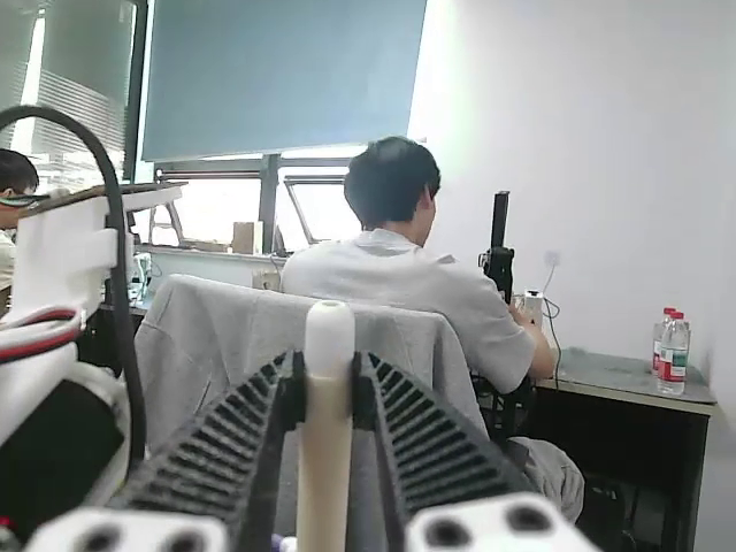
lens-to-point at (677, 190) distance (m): 1.71
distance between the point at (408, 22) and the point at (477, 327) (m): 1.82
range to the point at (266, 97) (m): 2.69
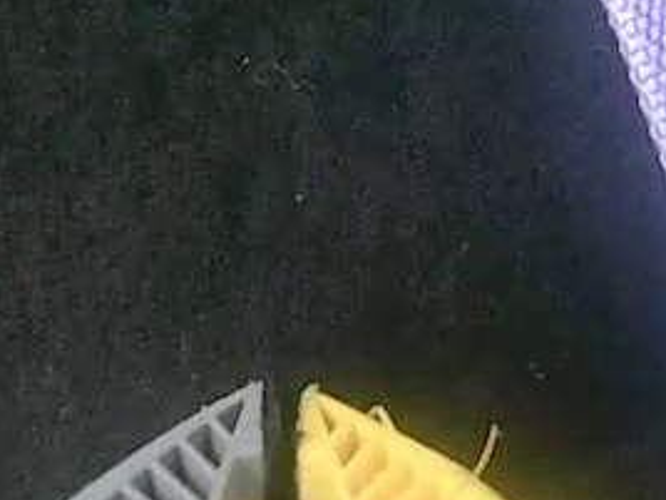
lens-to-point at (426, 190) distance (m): 0.14
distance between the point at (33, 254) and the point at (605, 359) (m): 0.07
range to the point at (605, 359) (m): 0.13
